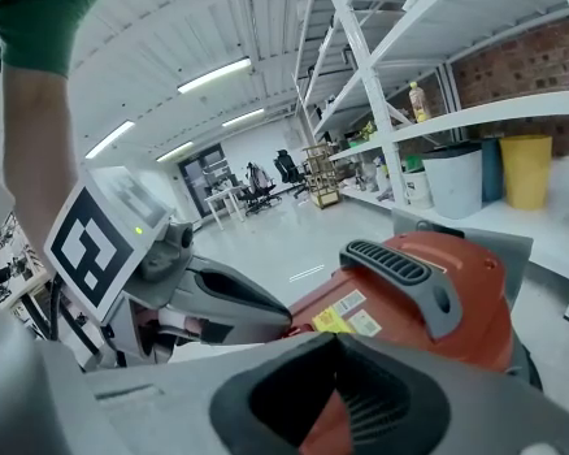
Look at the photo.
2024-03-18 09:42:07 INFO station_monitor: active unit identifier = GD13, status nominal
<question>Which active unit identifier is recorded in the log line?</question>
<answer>The active unit identifier recorded in the log line is GD13.</answer>
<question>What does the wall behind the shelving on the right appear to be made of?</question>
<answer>The wall behind the shelving appears to be made of brick.</answer>
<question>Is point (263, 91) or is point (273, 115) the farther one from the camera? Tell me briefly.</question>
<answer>Point (273, 115) sits farther back.</answer>
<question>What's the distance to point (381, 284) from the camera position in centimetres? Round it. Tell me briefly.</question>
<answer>17 cm, roughly.</answer>
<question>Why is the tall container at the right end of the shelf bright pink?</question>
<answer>The container at the right end of the shelf is yellow, not pink.</answer>
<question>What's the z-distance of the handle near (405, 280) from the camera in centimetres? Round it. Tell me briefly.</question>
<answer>I'd say 12 cm.</answer>
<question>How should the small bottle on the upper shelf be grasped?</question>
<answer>Gently around its body, keeping it upright.</answer>
